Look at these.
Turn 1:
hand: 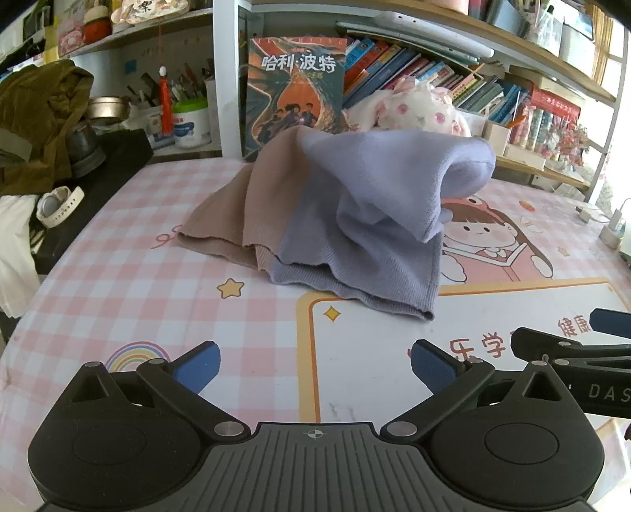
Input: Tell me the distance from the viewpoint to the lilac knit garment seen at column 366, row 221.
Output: Relative to the camera, the lilac knit garment seen at column 366, row 221 sits at a depth of 28.5 cm.
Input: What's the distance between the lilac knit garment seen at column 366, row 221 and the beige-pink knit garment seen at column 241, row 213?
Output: As the crow flies, the lilac knit garment seen at column 366, row 221 to the beige-pink knit garment seen at column 241, row 213 is 14.3 cm.
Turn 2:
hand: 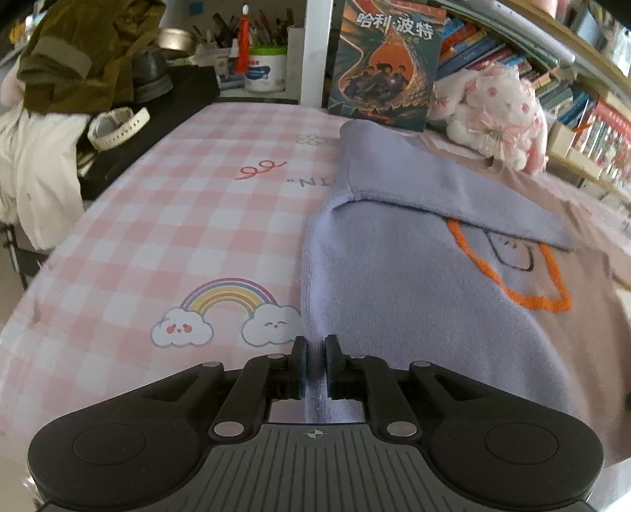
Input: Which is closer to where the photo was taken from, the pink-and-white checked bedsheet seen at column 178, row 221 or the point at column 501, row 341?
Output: Checking the pink-and-white checked bedsheet seen at column 178, row 221 against the point at column 501, row 341, the one with less depth is the point at column 501, row 341.
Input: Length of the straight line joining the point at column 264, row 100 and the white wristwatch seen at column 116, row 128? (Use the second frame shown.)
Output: The white wristwatch seen at column 116, row 128 lies at a distance from the point at column 264, row 100 of about 28.9 cm.
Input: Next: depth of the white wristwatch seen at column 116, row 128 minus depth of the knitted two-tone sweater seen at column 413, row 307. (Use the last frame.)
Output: The white wristwatch seen at column 116, row 128 is farther from the camera than the knitted two-tone sweater seen at column 413, row 307 by 12.4 cm.
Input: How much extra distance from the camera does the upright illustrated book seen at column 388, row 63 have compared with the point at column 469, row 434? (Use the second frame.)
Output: The extra depth of the upright illustrated book seen at column 388, row 63 over the point at column 469, row 434 is 32.1 cm.
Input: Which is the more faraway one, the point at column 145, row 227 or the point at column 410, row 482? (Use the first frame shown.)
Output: Comparing the point at column 145, row 227 with the point at column 410, row 482, the object at greater depth is the point at column 145, row 227.
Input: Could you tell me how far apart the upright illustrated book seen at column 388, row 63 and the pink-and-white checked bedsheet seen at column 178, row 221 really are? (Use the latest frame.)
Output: From the upright illustrated book seen at column 388, row 63 to the pink-and-white checked bedsheet seen at column 178, row 221 it is 39.5 cm.
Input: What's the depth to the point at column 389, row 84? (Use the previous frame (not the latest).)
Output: The range from the camera to the point at column 389, row 84 is 48.9 cm.
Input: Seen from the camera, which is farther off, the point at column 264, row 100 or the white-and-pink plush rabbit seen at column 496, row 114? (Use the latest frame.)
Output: Between the white-and-pink plush rabbit seen at column 496, row 114 and the point at column 264, row 100, the one that lies farther from the camera is the point at column 264, row 100.
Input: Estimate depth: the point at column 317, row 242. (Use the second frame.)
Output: The estimated depth of the point at column 317, row 242 from the camera is 22.1 cm.
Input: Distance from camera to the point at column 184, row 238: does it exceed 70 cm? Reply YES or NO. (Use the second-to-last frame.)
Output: NO
